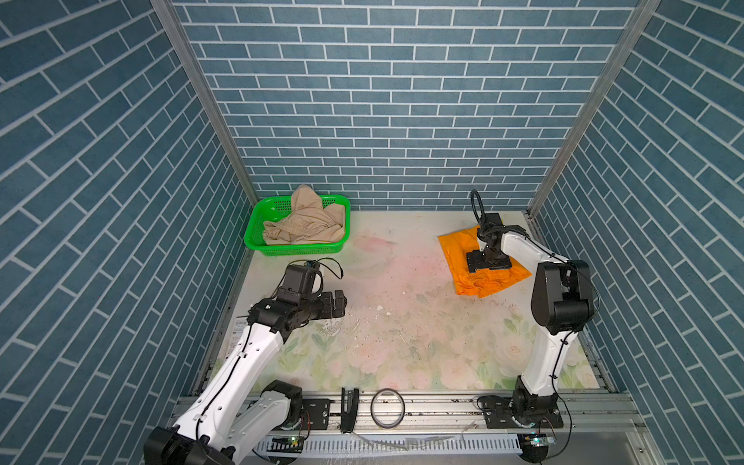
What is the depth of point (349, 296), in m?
0.99
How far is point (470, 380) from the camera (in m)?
0.81
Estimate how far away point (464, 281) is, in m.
0.99
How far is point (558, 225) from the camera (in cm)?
110.7
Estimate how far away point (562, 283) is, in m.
0.59
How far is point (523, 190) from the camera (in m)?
1.21
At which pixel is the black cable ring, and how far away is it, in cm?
(384, 390), 78.2 cm
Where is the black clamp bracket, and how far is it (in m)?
(350, 397), 0.762 m
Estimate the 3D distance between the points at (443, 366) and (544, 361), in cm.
31.1
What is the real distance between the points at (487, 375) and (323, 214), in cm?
81.2
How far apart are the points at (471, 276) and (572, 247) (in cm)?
38.6
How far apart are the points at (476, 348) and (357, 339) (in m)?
0.37
